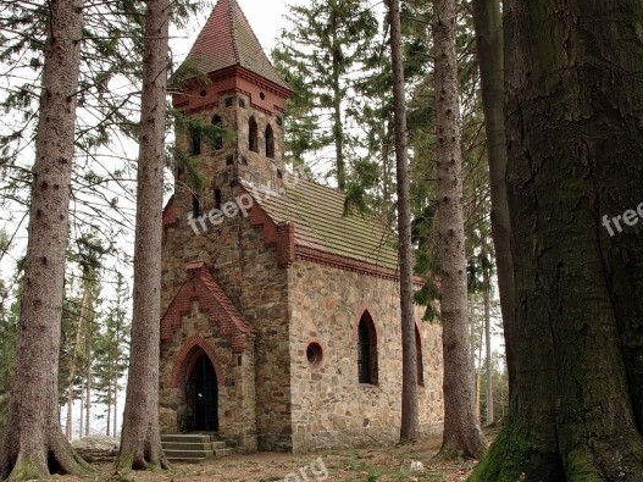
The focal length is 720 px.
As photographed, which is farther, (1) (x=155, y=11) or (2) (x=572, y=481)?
(1) (x=155, y=11)

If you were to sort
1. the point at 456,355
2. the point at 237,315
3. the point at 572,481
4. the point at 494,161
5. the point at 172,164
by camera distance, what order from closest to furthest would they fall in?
the point at 572,481
the point at 494,161
the point at 456,355
the point at 172,164
the point at 237,315

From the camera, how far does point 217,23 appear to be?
67.9 feet

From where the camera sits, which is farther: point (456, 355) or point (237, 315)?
point (237, 315)

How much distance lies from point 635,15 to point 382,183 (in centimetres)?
1701

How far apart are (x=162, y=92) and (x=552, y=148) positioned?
8610 millimetres

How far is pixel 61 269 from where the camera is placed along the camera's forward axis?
9.12 m

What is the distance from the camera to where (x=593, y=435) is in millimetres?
3729

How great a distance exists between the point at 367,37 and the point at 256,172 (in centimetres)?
526

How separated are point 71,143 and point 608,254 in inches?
293

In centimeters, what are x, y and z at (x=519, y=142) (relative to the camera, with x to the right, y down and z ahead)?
(113, -57, 419)

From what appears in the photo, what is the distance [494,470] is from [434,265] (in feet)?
37.5

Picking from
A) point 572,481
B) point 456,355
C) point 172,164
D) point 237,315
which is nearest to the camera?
point 572,481

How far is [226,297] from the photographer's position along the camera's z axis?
59.3 ft

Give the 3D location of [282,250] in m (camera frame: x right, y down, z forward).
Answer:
(-0.96, 0.24, 17.45)

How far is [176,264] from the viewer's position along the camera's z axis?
63.5 feet

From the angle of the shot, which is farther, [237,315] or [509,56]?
[237,315]

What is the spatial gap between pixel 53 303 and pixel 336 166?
19.3 metres

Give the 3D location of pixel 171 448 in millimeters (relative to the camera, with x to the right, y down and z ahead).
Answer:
(-3471, 4790, 16502)

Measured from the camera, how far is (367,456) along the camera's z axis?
1282cm

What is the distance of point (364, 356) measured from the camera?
19.8 m

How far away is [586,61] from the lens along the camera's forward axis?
13.0 ft

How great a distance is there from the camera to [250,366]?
17.3m
